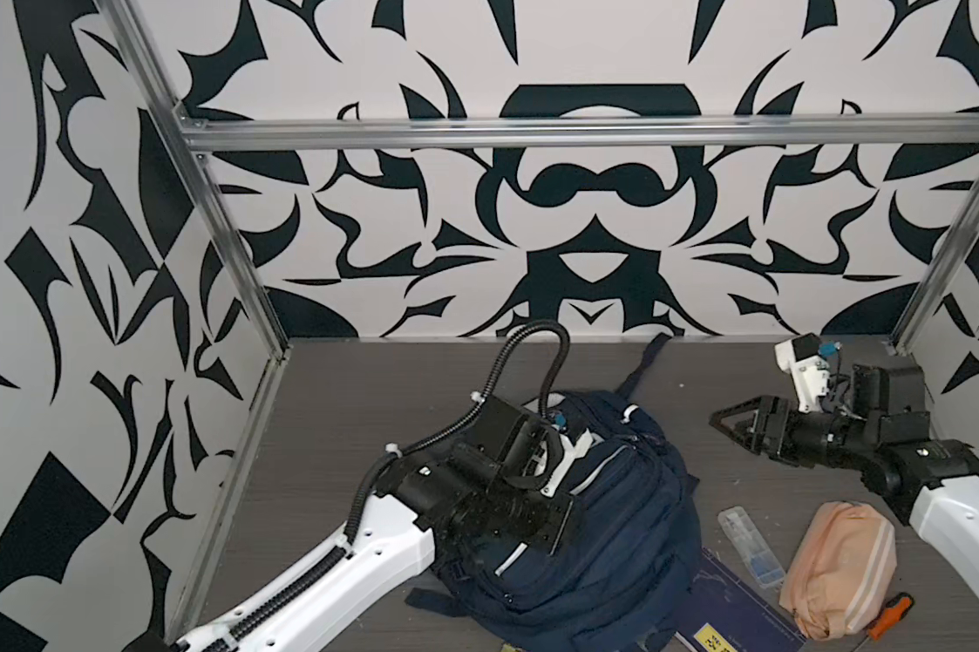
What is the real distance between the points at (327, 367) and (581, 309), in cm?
48.9
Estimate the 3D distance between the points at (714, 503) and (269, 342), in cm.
87.0
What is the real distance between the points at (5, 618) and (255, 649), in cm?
44.2
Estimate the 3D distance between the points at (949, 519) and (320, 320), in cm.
107.9
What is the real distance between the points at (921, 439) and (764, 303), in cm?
64.2
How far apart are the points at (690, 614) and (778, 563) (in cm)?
15.3
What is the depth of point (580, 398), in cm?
106.6
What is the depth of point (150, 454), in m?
0.916
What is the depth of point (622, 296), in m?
1.226
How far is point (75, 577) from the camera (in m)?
0.754
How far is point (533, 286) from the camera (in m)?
1.199
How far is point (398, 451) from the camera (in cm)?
58.7
